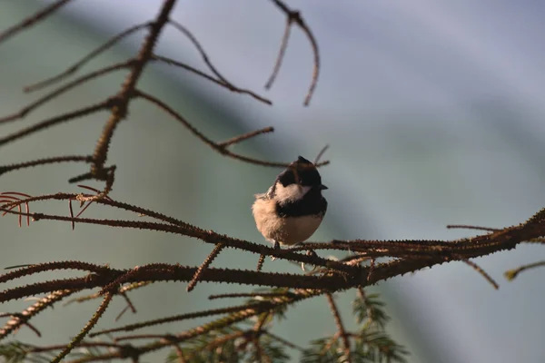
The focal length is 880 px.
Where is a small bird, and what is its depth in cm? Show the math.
Pixel: (292, 205)
Edge pixels: (272, 241), (313, 164)
Size in the image = √((313 − 272)² + (241 − 164)²) = 87 px
Real size ≈ 6.7 cm
Distance from the camera = focal length × real size / size in the image = 880 × 6.7 / 87 = 67.8 cm
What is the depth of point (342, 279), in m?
0.45
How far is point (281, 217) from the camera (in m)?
0.67
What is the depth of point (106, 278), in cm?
41.9
